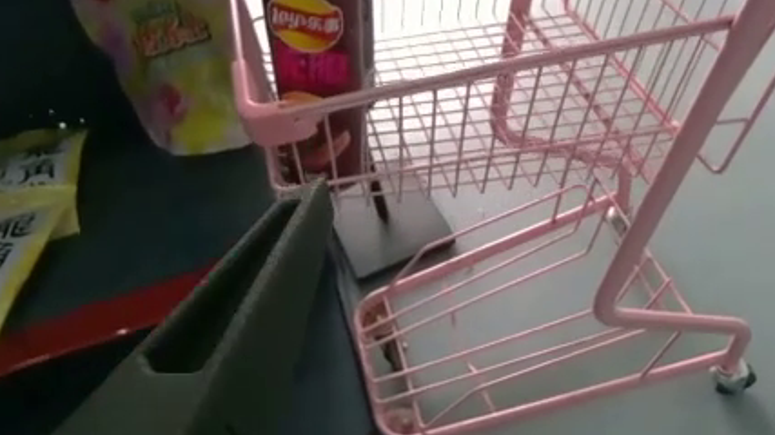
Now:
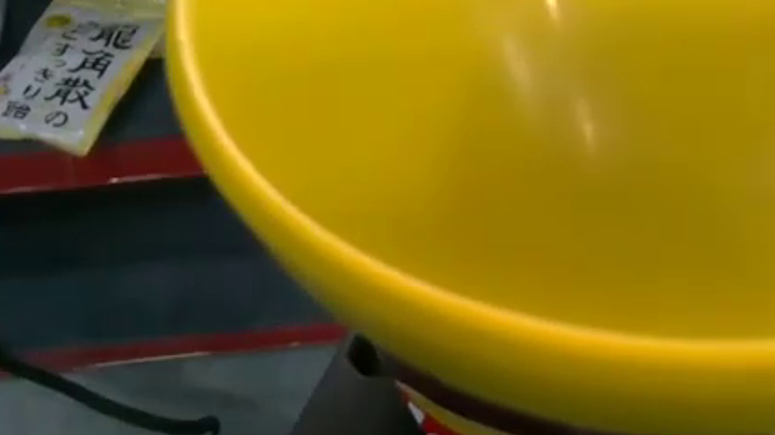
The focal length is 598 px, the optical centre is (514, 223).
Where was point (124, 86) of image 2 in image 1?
[28, 267]
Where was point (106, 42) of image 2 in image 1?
[3, 234]
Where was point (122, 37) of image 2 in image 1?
[20, 226]
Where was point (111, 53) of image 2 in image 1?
[10, 242]
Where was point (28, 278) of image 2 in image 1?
out of view
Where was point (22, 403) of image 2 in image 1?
out of view
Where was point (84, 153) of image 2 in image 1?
out of view
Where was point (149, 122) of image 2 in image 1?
[58, 296]
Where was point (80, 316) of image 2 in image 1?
out of view
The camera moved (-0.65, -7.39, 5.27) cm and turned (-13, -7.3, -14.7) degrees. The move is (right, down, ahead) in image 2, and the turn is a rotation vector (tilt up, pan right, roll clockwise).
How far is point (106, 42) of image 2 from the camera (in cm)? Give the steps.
Match in image 1: (3, 234)
Lens distortion: small
Without the rotation = (3, 234) rotated by (13, 7.3, 14.7) degrees = (133, -13)
Shift in y = -13 - 42 = -55 px
Pixels from centre = -13 - 223 = -236 px
Depth = (focal length * move down - pixels from centre * move ahead) / shift = (598 * (-7.39) - (-236) * 5.27) / (-55) = (-4419.22 - (-1243.72)) / (-55) = -3175.5 / (-55) = 57.7 cm
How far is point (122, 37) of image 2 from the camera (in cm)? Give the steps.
Match in image 1: (20, 226)
Lens distortion: small
Without the rotation = (20, 226) rotated by (13, 7.3, 14.7) degrees = (148, -17)
Shift in y = -17 - 37 = -54 px
Pixels from centre = -17 - 223 = -240 px
Depth = (focal length * move down - pixels from centre * move ahead) / shift = (598 * (-7.39) - (-240) * 5.27) / (-54) = (-4419.22 - (-1264.8)) / (-54) = -3154.42 / (-54) = 58.4 cm
